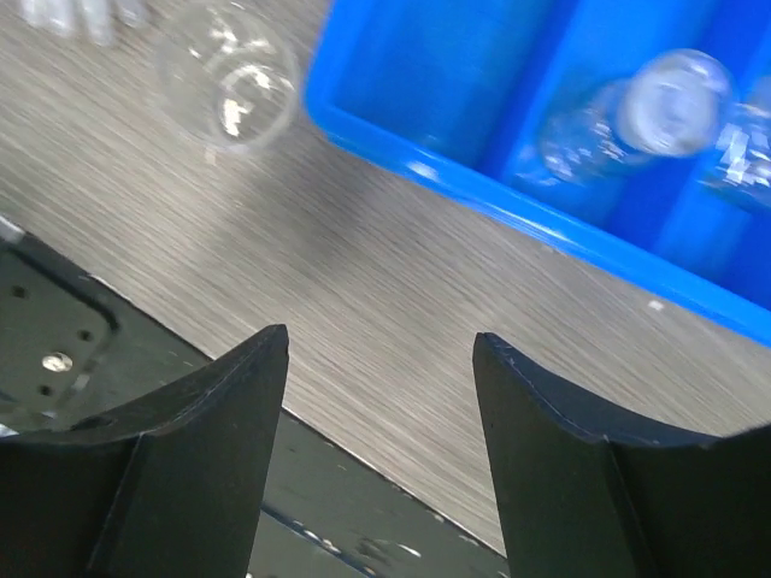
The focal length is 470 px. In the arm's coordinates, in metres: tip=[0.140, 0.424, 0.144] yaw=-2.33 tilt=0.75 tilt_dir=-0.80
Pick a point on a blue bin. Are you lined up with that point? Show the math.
Blue bin: at (437, 90)
Spot straight below the gripper: (372, 291)
Gap right in the picture ≈ 0.035 m
Gap up in the picture ≈ 0.111 m
Picture right, in the arm's axes = (cos(yaw), sin(yaw)) = (cos(-2.33), sin(-2.33)) = (-0.688, -0.725)
Picture up, in the arm's axes = (-sin(yaw), cos(yaw)) = (0.725, -0.688)
Move = gap right × picture right + gap up × picture up = 0.035 × (-0.688, -0.725) + 0.111 × (0.725, -0.688) = (0.056, -0.102) m
New position = tip + move = (0.140, 0.424) + (0.056, -0.102) = (0.196, 0.322) m
Distance to move = √(0.056² + (-0.102)²) = 0.116 m
Lined up (within 0.02 m)? 0.116 ≥ 0.02, so no
